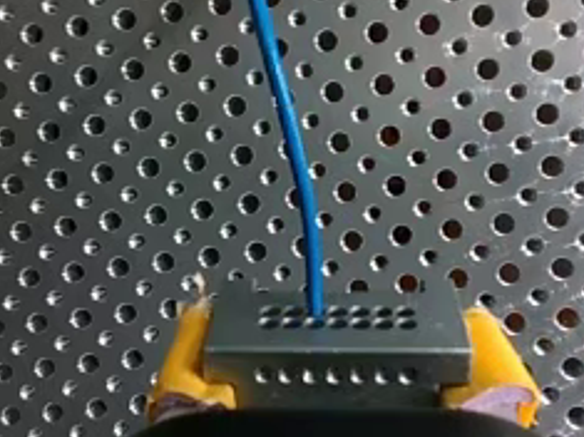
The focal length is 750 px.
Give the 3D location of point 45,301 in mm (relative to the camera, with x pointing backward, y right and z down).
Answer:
(-328, -106, 36)

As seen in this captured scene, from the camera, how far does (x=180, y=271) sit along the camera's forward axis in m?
0.316

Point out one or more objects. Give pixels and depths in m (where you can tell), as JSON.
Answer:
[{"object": "dark grey connector", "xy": [336, 326], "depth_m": 0.116}, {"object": "blue cable", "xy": [287, 117]}]

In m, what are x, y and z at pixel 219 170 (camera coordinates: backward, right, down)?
(-0.308, -0.029, -0.020)

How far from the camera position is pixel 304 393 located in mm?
114

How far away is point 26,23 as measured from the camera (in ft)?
1.034

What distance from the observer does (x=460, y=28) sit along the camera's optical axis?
0.284 m

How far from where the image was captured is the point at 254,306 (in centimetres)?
12.1

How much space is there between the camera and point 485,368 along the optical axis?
0.375 ft

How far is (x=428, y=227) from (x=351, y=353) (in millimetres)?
191

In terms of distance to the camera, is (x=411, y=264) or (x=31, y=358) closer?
(x=411, y=264)

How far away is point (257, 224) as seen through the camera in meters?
0.308

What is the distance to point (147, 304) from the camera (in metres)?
0.320

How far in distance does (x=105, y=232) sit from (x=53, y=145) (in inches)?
1.66

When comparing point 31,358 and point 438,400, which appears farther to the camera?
point 31,358

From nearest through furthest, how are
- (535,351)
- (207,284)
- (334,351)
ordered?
1. (334,351)
2. (535,351)
3. (207,284)

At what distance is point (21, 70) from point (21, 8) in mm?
25

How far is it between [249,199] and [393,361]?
8.11 inches
